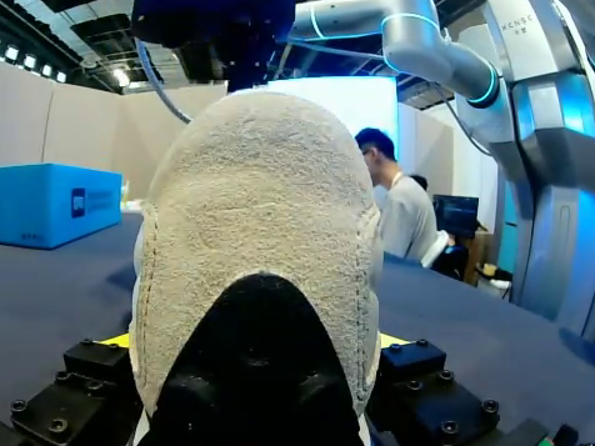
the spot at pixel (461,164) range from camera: 8.8 feet.
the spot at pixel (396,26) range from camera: 1.2 feet.
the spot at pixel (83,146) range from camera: 5.9 feet.
